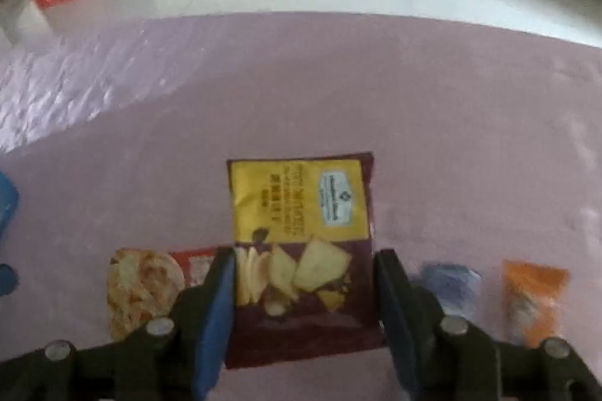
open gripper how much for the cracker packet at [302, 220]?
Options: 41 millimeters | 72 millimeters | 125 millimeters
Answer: 41 millimeters
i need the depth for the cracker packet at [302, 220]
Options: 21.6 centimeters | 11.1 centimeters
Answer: 11.1 centimeters
